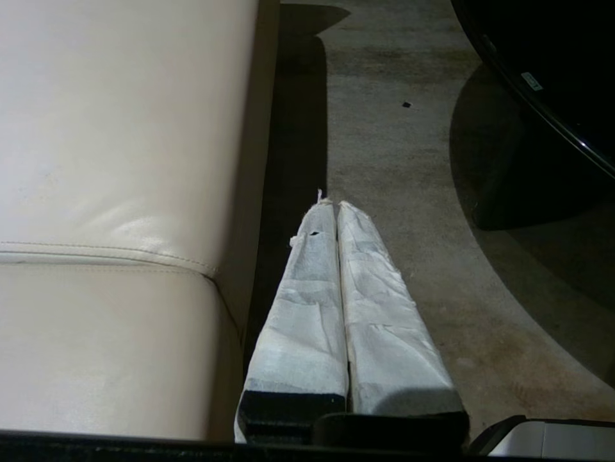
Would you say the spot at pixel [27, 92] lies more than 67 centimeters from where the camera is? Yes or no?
no
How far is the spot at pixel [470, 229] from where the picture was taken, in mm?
Close to 816 millimeters.
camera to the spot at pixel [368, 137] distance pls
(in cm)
About 92.6 centimeters.
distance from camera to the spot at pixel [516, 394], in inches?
About 26.2 inches.
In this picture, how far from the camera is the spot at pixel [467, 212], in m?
The spot at pixel [467, 212] sits about 0.836 meters away.
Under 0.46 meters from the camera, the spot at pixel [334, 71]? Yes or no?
no
